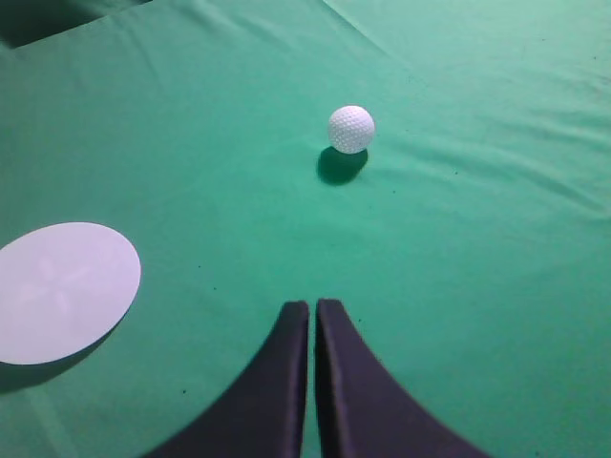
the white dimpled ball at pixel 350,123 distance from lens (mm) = 373
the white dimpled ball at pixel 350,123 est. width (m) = 0.037
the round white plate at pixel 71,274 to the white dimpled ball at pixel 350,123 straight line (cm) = 23.9
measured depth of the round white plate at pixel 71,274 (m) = 0.347
